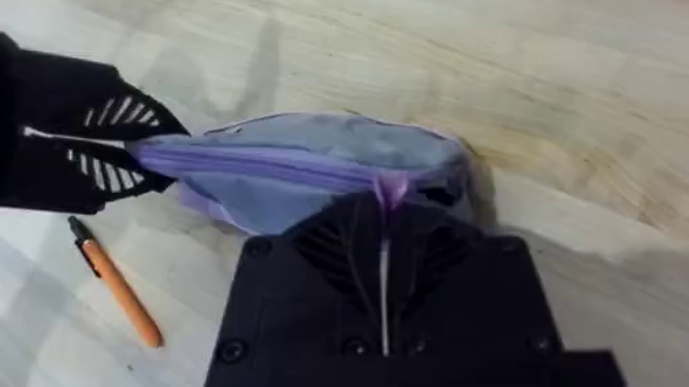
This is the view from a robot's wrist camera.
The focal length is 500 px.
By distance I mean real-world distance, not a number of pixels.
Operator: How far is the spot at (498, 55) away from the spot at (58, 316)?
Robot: Best guess: 40.9 centimetres.
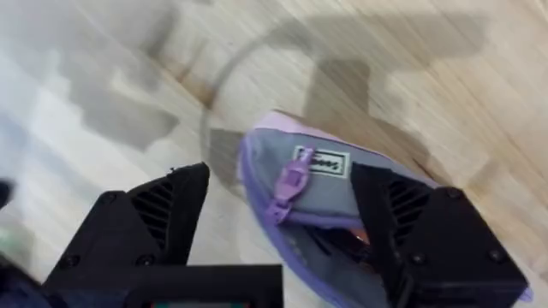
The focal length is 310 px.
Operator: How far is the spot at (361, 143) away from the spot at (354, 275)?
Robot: Best guess: 10.9 centimetres.
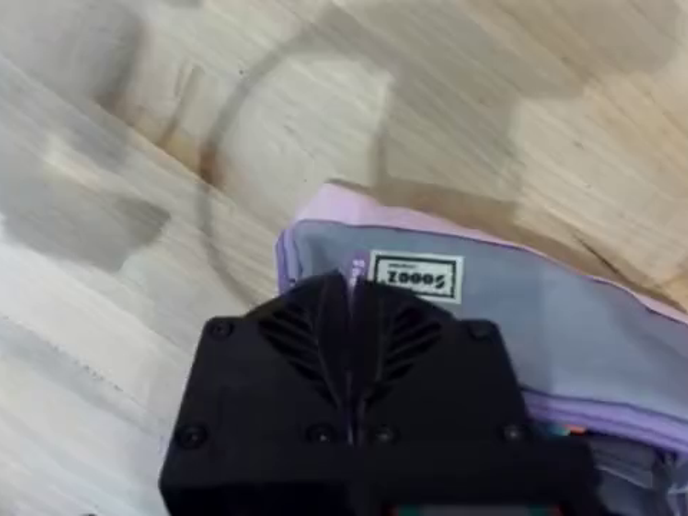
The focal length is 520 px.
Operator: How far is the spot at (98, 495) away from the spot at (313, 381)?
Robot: Best guess: 27.5 centimetres.
